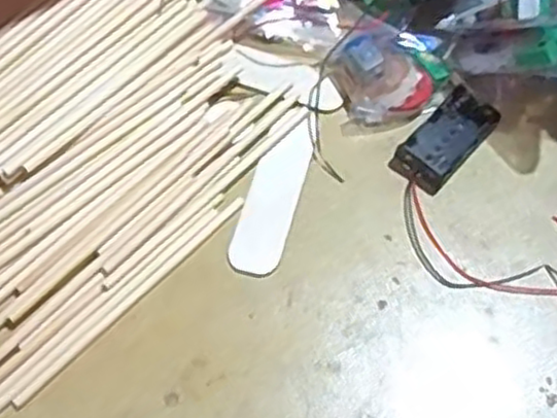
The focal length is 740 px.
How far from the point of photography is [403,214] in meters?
0.401

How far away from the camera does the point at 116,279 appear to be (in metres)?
0.376

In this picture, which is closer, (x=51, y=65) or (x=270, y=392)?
(x=270, y=392)

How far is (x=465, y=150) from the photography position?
420 millimetres

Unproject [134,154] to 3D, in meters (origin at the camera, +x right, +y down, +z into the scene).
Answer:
(-0.078, -0.029, 0.406)

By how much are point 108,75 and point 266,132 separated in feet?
0.307

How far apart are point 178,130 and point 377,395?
181 mm

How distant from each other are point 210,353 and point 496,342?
0.143 meters

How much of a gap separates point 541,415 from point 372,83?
197 mm

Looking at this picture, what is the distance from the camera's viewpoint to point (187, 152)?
411 mm

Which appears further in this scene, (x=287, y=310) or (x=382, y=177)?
(x=382, y=177)

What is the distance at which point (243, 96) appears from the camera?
1.422ft

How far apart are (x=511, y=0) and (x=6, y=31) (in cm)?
27.9

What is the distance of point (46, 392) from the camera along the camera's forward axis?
0.350 metres

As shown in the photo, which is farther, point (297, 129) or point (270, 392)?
point (297, 129)

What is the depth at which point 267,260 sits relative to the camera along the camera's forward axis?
1.266 ft

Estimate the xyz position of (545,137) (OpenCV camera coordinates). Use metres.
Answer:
(0.155, -0.041, 0.427)

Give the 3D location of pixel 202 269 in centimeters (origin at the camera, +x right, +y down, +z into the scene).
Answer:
(-3.9, 3.1, 38.3)

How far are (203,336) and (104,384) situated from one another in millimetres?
52

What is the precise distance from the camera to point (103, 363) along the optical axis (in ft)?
1.175

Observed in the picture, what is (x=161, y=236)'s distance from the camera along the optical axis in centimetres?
38.8
